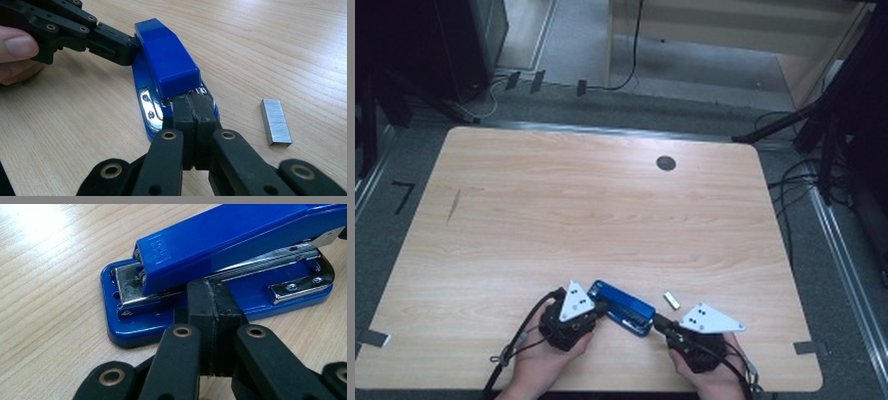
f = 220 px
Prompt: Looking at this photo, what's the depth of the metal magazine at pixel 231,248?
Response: ~9.0 centimeters

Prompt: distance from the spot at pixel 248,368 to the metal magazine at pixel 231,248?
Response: ~5.0 centimeters

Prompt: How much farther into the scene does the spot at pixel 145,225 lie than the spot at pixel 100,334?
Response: ~4.6 centimeters

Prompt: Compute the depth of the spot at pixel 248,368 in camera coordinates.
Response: ~6.1 centimeters

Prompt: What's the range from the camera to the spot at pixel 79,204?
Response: ~17.0 centimeters

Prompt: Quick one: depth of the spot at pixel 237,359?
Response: ~7.1 centimeters

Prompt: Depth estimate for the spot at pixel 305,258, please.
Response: ~12.1 centimeters

